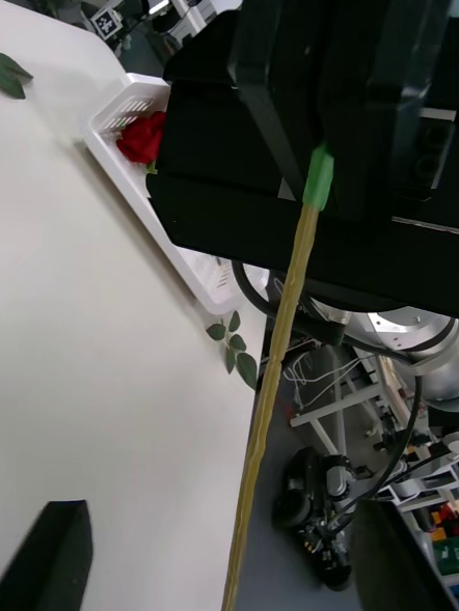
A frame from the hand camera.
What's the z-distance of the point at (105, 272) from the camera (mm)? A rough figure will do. about 500 mm
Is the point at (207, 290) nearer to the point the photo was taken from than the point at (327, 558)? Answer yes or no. yes
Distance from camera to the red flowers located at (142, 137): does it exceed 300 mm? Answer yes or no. yes
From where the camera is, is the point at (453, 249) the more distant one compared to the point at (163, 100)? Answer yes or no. no
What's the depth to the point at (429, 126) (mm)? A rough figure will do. about 86 mm
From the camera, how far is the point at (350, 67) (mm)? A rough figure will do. about 50 mm
